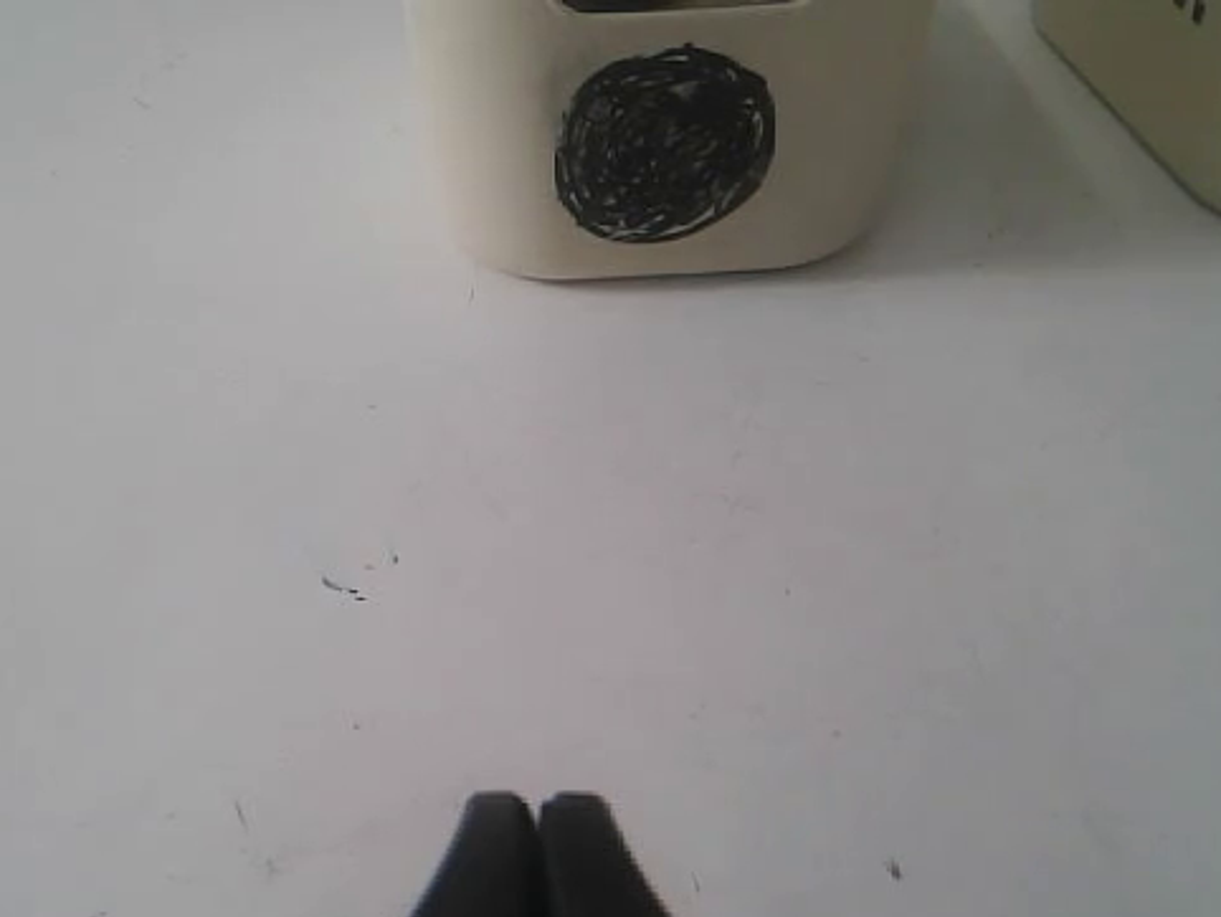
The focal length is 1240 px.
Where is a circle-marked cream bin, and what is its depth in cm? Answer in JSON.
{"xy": [700, 138], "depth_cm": 38.3}
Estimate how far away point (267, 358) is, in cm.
40.4
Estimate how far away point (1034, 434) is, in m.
0.360
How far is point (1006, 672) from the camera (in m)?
0.295
